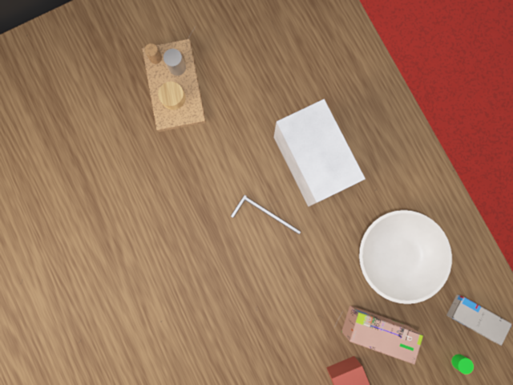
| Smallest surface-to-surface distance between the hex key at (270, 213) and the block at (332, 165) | 28mm |
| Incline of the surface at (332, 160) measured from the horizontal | 0 degrees |
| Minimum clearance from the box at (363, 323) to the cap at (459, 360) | 55mm |
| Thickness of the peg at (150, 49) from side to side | 14mm |
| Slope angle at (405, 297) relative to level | 60 degrees |
